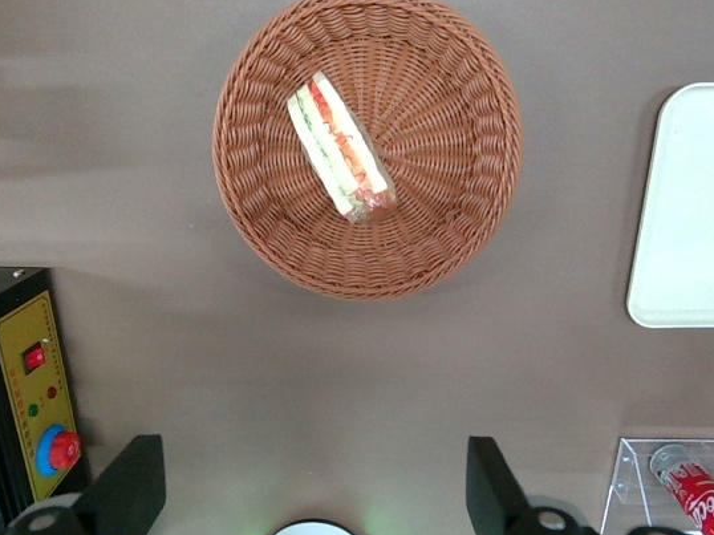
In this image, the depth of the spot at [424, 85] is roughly 20.0 in.
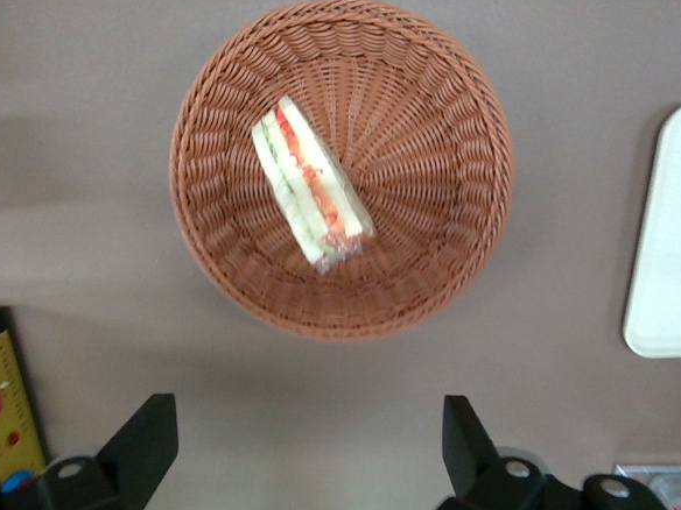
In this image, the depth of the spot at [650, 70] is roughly 15.8 in.
